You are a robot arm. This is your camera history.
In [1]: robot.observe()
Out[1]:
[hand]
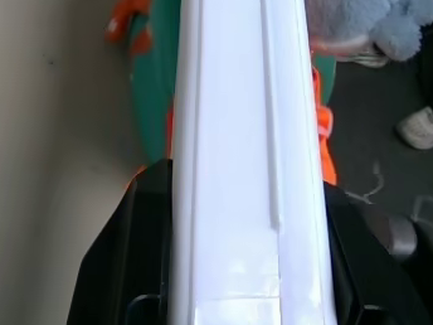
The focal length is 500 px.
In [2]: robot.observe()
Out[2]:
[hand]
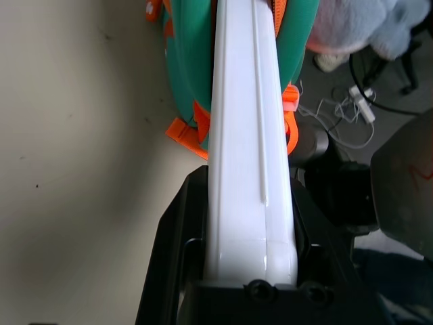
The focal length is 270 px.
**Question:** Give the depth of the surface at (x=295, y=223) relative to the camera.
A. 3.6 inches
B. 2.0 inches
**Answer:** A.

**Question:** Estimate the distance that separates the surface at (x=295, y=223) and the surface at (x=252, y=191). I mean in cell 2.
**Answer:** 0.7 inches

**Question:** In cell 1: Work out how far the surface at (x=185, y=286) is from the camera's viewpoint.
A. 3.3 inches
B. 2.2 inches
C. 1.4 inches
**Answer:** A.

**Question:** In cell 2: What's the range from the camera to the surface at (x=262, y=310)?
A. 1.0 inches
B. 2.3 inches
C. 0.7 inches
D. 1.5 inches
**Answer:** B.

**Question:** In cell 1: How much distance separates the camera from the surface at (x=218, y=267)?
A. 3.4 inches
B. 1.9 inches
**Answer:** A.

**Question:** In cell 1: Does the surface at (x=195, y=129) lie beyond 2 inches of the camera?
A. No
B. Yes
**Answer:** B.

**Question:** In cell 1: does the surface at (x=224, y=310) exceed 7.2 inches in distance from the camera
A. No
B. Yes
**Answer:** A.

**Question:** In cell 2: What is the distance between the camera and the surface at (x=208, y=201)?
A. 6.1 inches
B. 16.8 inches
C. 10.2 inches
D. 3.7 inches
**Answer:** D.

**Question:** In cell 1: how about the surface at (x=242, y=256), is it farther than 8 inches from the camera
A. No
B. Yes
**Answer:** A.

